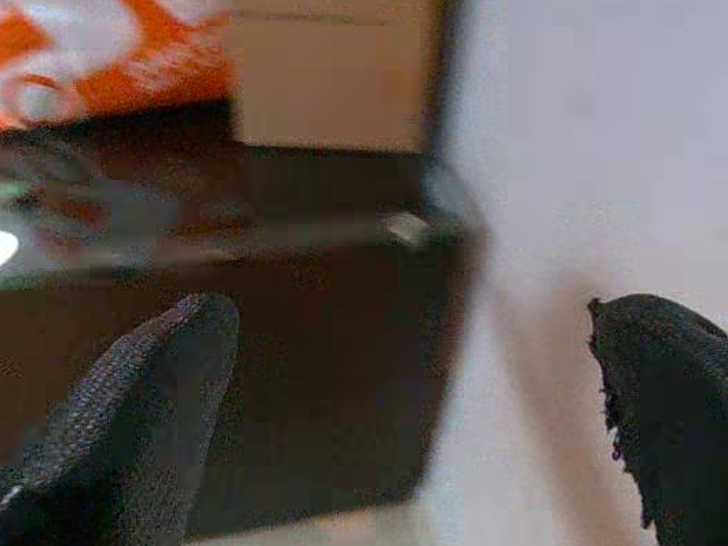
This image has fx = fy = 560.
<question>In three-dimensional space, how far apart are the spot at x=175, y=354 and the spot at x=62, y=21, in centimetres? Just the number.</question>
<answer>53.0</answer>
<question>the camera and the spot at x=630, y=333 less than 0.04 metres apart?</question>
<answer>no</answer>
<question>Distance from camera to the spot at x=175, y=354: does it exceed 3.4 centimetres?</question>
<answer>yes</answer>
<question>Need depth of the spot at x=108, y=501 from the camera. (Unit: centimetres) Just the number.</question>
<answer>6.0</answer>
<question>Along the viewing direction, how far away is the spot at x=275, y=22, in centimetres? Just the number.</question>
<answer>45.9</answer>
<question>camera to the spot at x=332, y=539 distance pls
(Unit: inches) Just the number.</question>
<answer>32.2</answer>
